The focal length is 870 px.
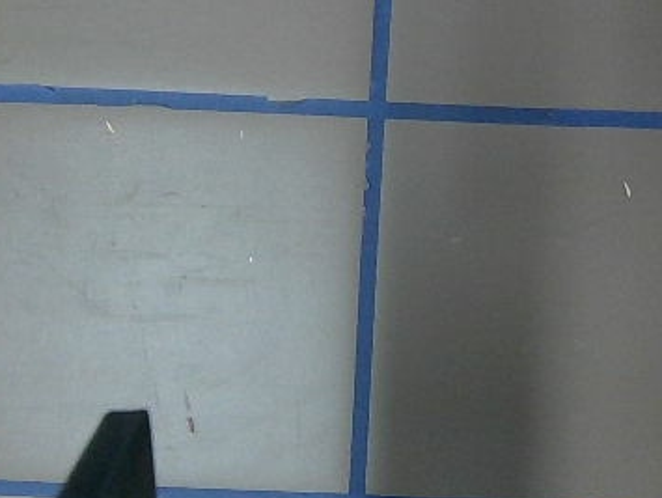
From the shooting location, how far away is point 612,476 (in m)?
0.53

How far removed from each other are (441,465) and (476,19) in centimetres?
26.6

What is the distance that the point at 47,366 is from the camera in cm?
52.7

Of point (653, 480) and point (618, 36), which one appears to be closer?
point (618, 36)

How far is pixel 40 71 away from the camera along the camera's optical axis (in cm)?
50.2

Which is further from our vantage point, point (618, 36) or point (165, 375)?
point (165, 375)

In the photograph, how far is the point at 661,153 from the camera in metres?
0.50

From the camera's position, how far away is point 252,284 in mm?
518

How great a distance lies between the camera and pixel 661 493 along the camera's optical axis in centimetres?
53.3

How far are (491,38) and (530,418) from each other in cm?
22.7

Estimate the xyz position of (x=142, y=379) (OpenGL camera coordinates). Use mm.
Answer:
(-112, -78, -527)

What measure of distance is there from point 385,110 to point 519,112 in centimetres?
7.8

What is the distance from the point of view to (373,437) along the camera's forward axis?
53.0 centimetres

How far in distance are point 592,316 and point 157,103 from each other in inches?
11.19

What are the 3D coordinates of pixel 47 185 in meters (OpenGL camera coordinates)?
(-0.165, 0.037, -0.511)

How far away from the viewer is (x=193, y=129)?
0.51 m

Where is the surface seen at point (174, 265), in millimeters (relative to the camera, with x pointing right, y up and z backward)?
(-92, -10, -517)

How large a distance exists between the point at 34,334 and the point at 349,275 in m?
0.19

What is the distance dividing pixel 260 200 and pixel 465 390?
16.7 centimetres

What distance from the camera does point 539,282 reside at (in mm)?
515

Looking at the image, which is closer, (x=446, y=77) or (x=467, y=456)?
(x=446, y=77)
